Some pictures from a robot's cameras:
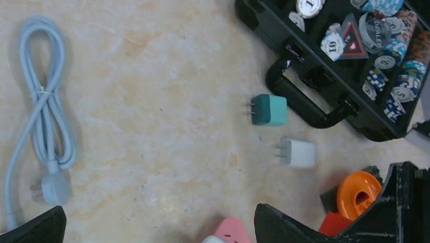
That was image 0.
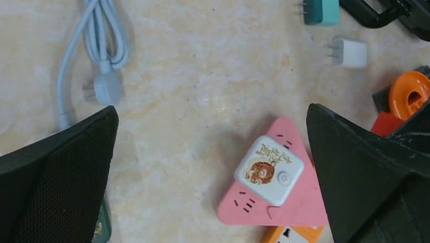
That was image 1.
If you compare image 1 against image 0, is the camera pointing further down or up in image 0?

up

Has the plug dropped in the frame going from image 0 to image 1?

no

